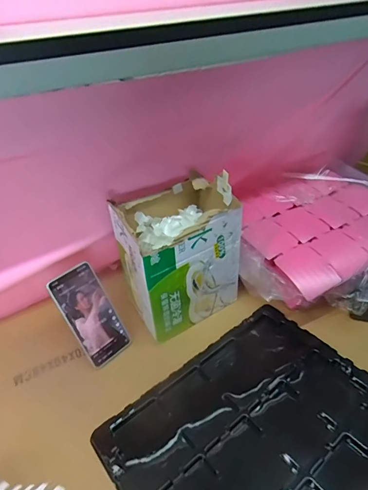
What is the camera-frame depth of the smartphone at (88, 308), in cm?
58.9
